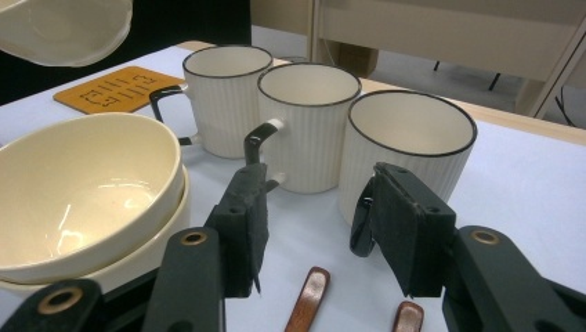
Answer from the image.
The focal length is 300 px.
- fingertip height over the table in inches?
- The drop is 4.9 inches.
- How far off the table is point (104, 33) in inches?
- It's 5.5 inches up.
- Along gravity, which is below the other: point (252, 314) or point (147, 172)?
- Point (252, 314) is lower.
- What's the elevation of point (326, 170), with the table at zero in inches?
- Its height is 1.3 inches.
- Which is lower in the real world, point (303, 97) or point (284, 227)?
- It's point (284, 227).
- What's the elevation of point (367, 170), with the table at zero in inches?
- It's 2.9 inches up.
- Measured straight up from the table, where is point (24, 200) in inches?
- Its height is 2.6 inches.
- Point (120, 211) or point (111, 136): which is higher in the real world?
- It's point (111, 136).
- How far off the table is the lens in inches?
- The camera is at 8.0 inches.
